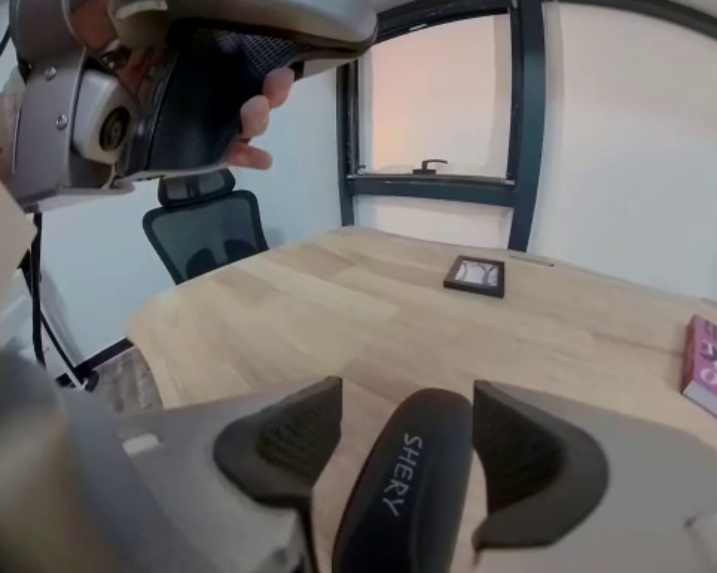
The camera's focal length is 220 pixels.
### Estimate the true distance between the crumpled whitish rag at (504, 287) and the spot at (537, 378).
I can't tell, because I don't see any crumpled whitish rag.

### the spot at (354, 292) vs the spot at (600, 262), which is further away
the spot at (600, 262)

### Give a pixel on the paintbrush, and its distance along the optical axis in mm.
I can't see the paintbrush here.

